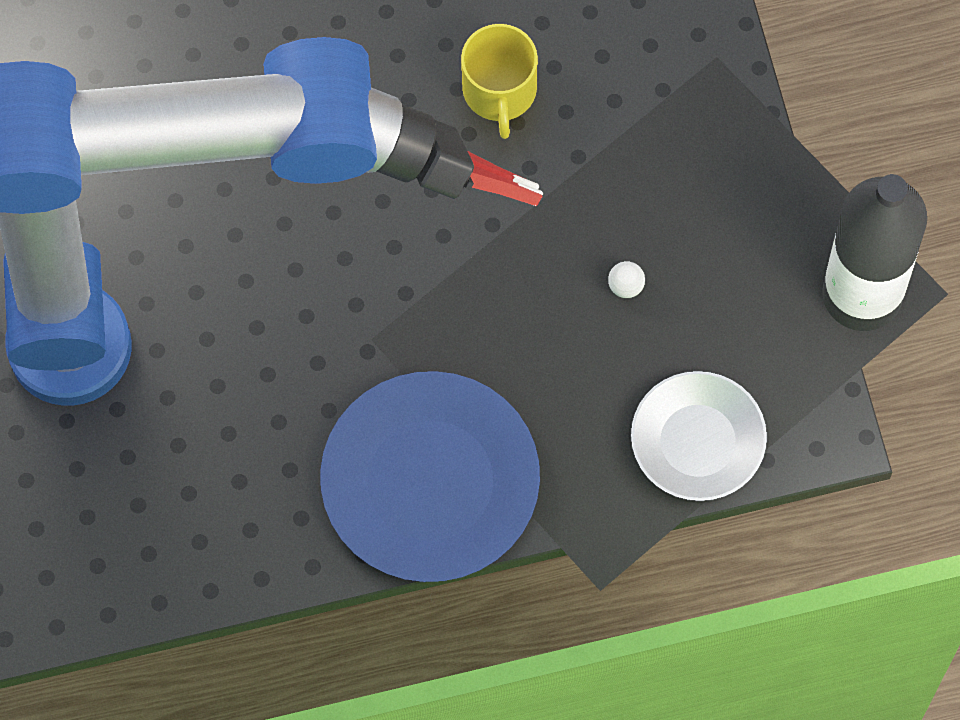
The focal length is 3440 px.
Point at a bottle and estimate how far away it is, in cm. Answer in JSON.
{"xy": [874, 252], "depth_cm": 351.3}
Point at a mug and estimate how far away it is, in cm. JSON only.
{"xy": [499, 73], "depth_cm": 383.2}
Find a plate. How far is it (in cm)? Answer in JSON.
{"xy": [698, 435], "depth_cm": 369.4}
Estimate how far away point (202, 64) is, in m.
3.844
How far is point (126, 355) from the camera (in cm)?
370.4
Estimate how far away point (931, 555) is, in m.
4.588
